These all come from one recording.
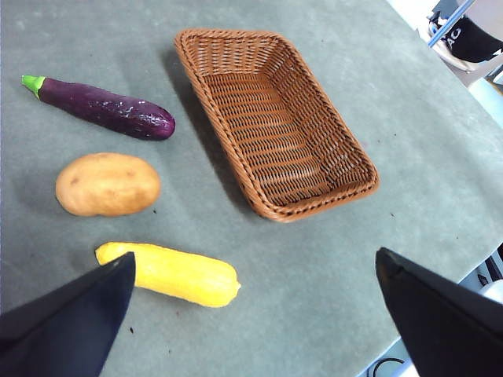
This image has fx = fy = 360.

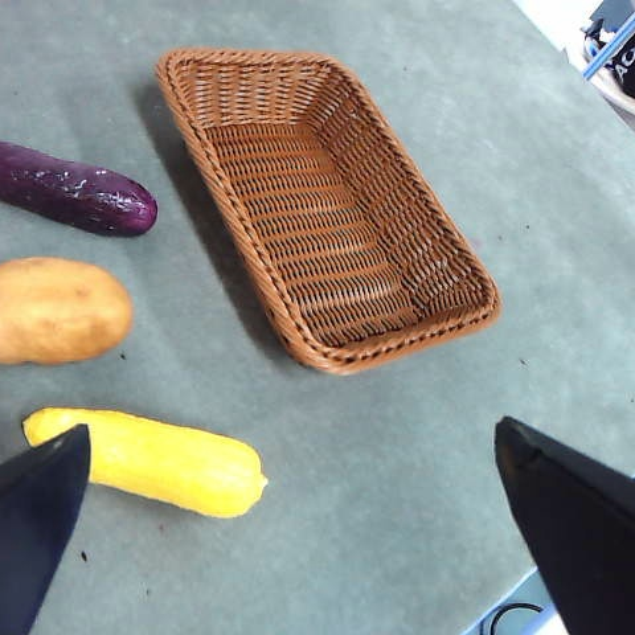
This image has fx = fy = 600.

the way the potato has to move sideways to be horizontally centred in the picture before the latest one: right.
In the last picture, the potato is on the left.
